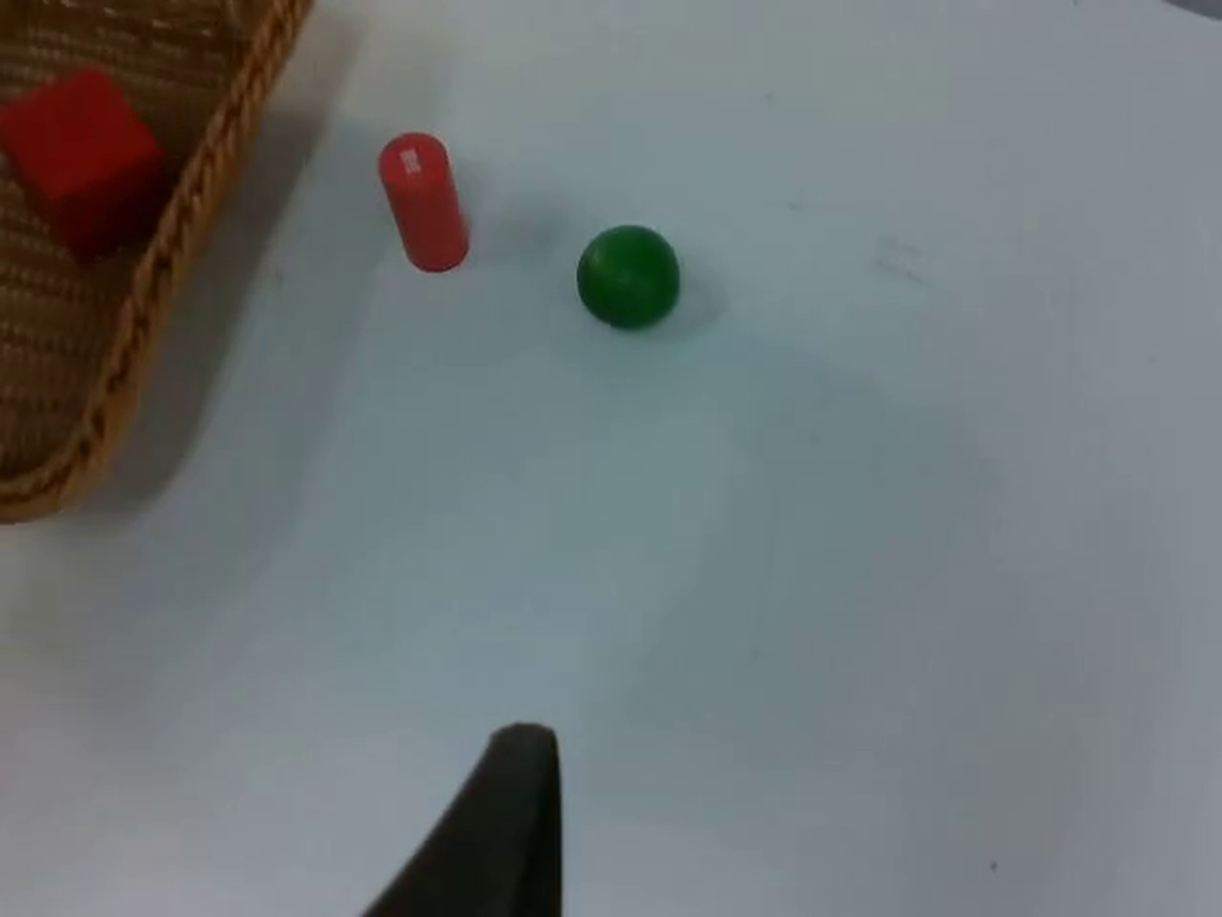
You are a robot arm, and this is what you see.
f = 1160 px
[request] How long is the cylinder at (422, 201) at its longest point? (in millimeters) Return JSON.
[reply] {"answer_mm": 67}
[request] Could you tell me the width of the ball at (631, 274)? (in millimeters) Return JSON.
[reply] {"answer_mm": 44}
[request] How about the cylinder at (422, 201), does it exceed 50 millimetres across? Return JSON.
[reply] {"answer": false}
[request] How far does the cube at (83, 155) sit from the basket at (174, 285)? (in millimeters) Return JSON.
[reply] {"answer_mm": 78}
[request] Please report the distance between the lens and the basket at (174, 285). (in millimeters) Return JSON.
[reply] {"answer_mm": 468}
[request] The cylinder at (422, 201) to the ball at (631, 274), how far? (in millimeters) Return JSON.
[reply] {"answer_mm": 93}
